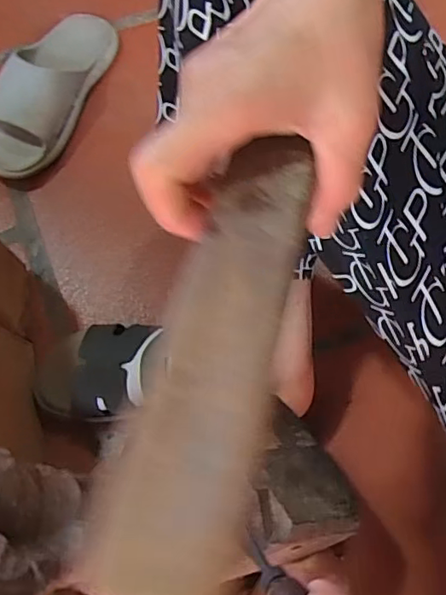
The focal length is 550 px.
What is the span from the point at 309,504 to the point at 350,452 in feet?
0.59

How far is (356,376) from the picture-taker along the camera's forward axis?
56.7 cm

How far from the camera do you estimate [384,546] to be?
50.6 centimetres

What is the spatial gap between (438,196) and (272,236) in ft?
0.64

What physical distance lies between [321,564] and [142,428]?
31.7 centimetres

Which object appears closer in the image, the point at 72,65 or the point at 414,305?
the point at 414,305

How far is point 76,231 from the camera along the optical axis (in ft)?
2.08

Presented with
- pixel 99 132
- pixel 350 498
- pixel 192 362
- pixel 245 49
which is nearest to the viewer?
pixel 192 362

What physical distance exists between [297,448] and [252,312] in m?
0.27

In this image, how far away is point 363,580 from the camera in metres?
0.49

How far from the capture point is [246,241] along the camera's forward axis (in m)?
0.20

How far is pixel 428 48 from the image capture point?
1.160ft

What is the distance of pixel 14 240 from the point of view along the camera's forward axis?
2.041ft

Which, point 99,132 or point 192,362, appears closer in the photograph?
point 192,362

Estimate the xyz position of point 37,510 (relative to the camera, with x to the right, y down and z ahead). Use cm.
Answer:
(-9.1, 10.6, 28.5)

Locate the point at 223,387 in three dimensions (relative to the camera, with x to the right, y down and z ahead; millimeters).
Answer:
(0, 28, 175)

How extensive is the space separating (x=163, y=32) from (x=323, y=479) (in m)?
0.37

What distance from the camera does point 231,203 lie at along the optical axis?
0.691ft

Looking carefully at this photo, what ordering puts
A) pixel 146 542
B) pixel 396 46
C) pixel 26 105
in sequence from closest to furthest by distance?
1. pixel 146 542
2. pixel 396 46
3. pixel 26 105

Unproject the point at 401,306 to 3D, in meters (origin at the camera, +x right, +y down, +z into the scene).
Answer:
(0.124, 0.006, 0.373)

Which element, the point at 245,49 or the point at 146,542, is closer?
the point at 146,542

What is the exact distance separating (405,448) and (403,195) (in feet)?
0.99

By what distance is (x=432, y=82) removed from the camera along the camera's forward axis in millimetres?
350
